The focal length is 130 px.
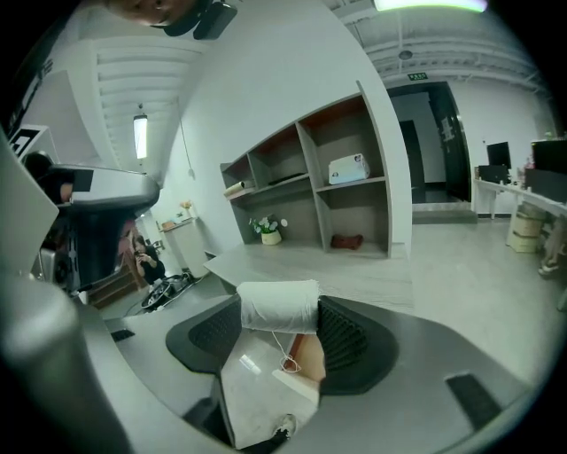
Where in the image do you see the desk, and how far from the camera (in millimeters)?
(337, 267), 424 millimeters

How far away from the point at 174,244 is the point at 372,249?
6.267 feet

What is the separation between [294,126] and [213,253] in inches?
73.71

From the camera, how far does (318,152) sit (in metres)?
0.508

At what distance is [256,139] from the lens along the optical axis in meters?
0.673

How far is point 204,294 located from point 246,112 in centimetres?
156.9

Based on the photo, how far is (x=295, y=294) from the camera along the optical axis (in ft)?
0.295

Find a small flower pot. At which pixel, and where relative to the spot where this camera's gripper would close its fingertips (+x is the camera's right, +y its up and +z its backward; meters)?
(268,231), offset (-0.067, 0.034, -0.660)

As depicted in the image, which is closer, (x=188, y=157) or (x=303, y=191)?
(x=303, y=191)

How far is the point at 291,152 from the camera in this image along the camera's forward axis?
586 mm

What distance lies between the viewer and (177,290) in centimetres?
122.1

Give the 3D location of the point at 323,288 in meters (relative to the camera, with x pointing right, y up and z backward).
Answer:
(0.118, -0.168, -0.346)

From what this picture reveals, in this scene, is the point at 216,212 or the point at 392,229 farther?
the point at 216,212

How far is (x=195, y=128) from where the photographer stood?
102.5 centimetres

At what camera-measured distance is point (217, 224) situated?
4.434ft

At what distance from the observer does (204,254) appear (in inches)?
60.08

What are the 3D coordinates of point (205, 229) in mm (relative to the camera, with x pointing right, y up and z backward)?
(-1007, -8, -1638)

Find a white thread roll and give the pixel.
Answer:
(278, 306)

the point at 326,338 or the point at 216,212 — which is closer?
the point at 326,338

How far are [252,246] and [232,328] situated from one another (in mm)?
806
